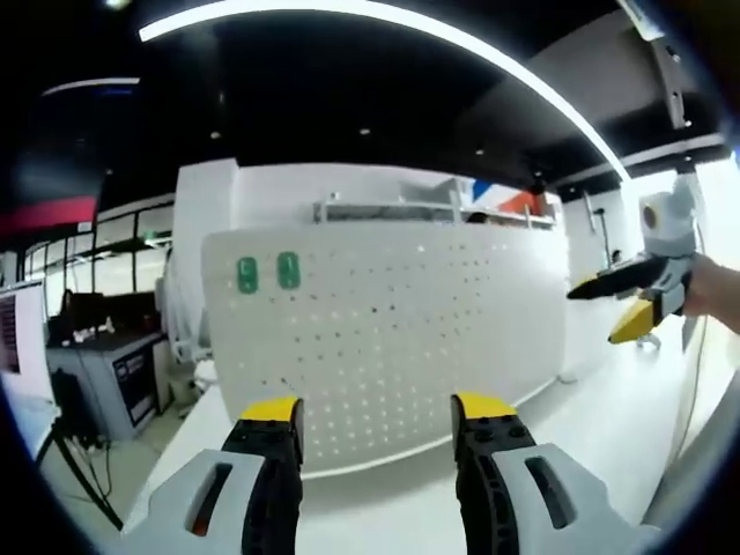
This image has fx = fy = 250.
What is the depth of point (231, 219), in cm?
223.3
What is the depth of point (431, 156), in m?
2.816
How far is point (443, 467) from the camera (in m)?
0.287
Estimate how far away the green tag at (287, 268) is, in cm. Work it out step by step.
Physical size ~ 4.5 cm
Opposite edges: (287, 252), (289, 289)
Size in the image = sqrt((289 - 287)**2 + (289 - 252)**2) = 37 px
Depth = focal length * physical size / size in the image = 250 * 4.5 / 37 = 30.4 cm
